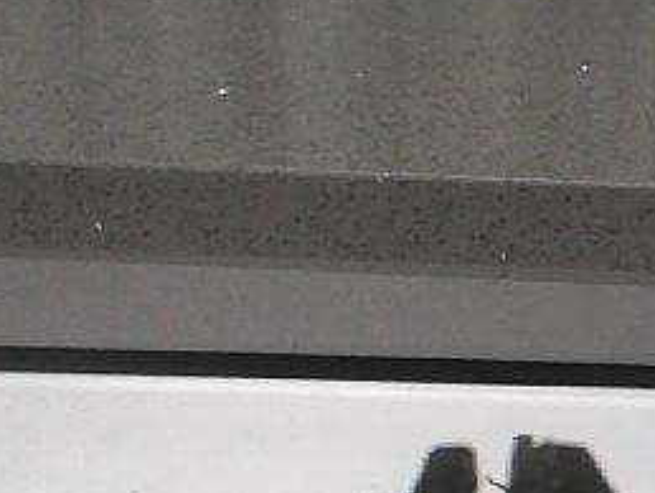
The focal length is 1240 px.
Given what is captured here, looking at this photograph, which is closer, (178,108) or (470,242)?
(470,242)

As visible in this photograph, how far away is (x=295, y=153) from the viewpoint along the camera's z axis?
1.746 feet

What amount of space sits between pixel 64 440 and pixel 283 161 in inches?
5.48

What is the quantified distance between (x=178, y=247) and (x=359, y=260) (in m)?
0.074

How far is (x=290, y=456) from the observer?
0.489 metres

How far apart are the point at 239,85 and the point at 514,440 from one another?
242 millimetres

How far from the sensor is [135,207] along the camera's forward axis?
526 mm

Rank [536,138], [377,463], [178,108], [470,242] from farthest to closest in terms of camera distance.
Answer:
[178,108]
[536,138]
[470,242]
[377,463]

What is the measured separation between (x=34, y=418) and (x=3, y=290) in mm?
61

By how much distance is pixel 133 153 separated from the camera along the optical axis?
53.2 centimetres

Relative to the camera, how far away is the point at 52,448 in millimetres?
500

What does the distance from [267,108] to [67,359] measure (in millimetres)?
145

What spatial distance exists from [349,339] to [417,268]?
4.8cm

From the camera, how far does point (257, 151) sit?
536 mm

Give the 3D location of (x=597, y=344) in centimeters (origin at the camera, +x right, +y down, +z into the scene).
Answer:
(11.8, 4.3, 53.5)

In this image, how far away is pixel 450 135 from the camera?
0.556 metres

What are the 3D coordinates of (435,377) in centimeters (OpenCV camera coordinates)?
(4.8, 5.8, 55.1)

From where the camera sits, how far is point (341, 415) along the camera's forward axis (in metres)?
0.517

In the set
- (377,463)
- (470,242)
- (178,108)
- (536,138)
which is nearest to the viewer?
(377,463)

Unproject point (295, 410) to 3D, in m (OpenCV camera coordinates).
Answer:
(-0.013, 0.068, 0.522)

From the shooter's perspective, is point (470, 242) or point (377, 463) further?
point (470, 242)

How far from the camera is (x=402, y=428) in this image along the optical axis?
1.663 ft

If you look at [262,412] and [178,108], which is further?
[178,108]
